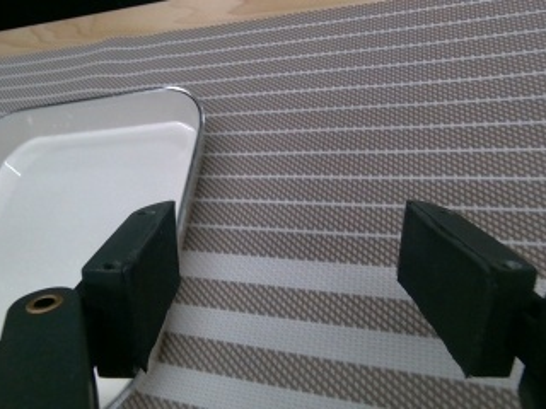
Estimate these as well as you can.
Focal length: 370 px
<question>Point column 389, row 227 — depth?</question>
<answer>5.6 in</answer>
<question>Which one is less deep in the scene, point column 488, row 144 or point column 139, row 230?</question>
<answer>point column 139, row 230</answer>
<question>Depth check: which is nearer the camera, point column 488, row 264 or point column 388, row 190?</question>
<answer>point column 488, row 264</answer>
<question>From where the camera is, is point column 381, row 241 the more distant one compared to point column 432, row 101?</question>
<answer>no</answer>
